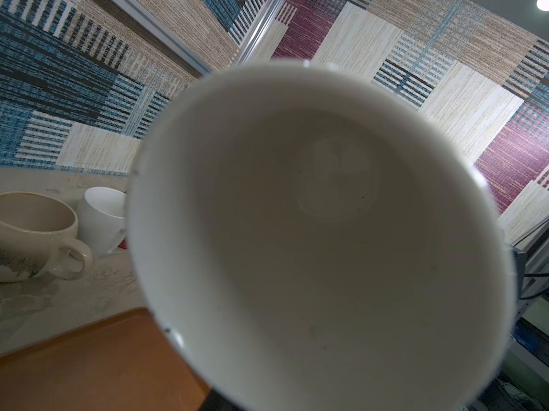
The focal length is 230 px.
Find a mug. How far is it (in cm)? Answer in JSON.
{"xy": [28, 232], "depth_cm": 27.4}
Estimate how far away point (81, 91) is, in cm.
51.1
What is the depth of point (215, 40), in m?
0.695
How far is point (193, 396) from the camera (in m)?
0.324
